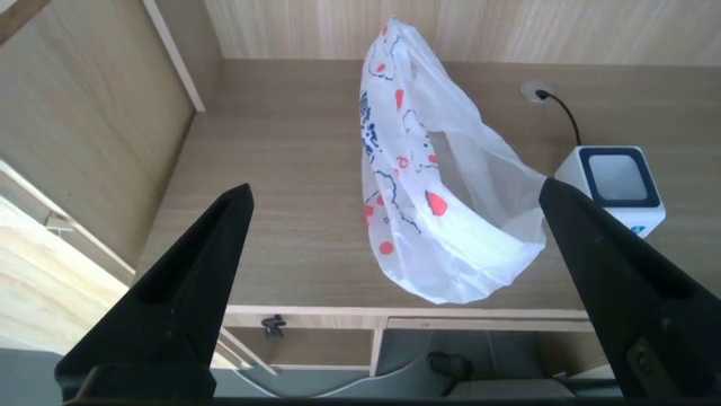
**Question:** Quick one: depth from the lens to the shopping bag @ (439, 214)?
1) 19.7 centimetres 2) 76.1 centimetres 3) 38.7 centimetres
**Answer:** 3

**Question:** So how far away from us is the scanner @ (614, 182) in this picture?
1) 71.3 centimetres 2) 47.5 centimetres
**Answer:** 2

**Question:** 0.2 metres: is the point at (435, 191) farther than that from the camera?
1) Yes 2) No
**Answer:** 1

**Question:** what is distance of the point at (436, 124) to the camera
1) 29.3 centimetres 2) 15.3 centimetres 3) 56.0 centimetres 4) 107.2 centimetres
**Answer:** 3

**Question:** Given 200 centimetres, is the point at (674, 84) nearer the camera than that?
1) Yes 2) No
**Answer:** 1

